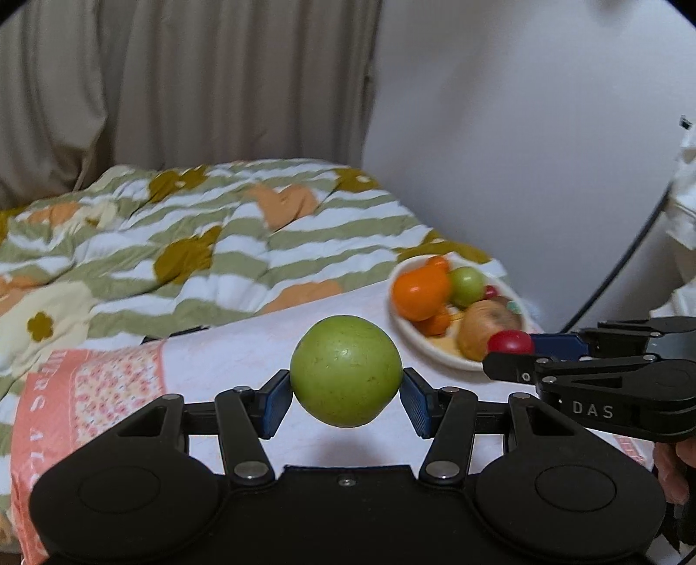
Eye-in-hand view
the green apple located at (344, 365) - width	1.8 inches
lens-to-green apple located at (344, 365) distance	5.1 inches
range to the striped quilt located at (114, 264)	24.5 inches
